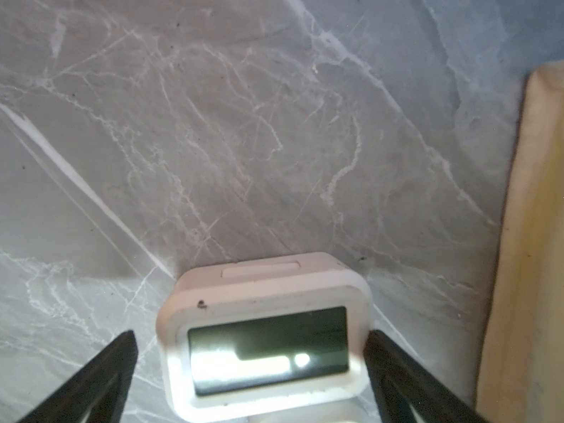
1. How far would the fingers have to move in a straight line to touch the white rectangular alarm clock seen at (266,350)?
0.3 in
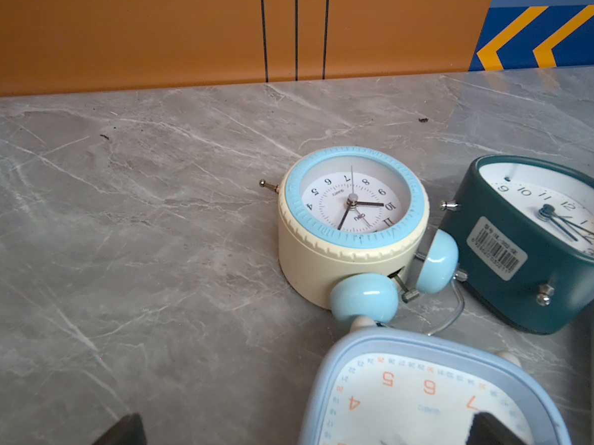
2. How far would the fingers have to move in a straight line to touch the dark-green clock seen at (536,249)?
5.3 in
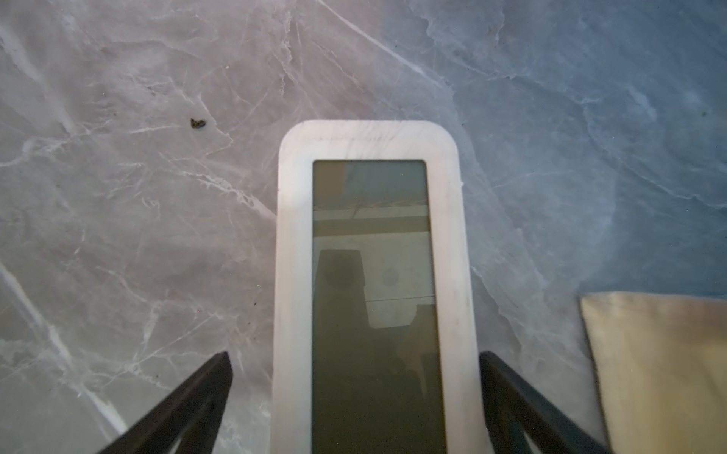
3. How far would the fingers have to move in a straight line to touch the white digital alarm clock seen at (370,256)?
1.5 in
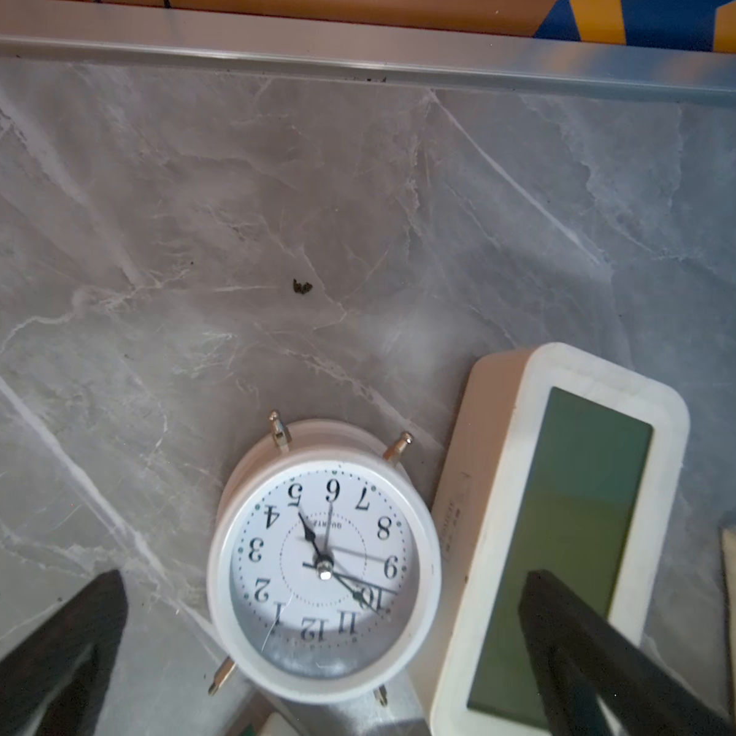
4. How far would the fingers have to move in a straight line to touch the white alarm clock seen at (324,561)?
2.2 in
